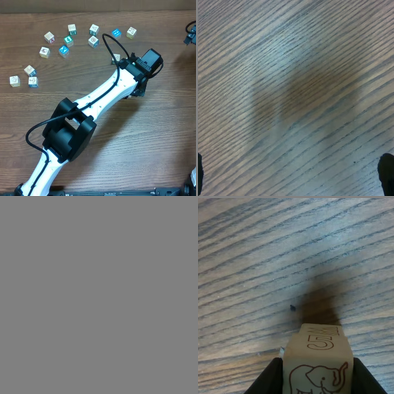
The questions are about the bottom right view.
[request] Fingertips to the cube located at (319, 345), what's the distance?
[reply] approx 1.3 centimeters
